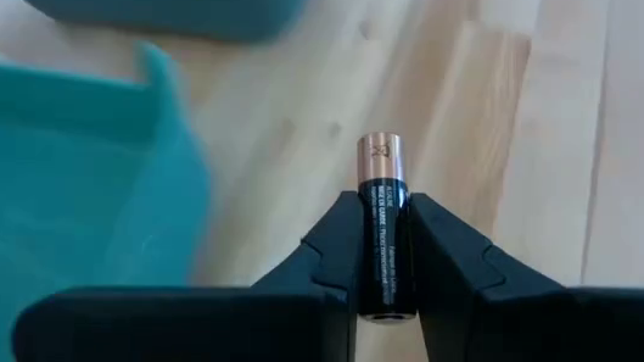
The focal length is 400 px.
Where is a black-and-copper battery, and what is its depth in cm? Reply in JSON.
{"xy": [386, 306], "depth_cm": 8.2}
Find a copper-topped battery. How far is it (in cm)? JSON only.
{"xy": [380, 150], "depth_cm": 10.2}
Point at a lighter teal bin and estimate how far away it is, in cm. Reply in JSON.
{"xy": [83, 177], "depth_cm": 20.8}
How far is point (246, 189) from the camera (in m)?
0.206
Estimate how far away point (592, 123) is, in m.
0.219
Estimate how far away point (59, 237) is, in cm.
19.5
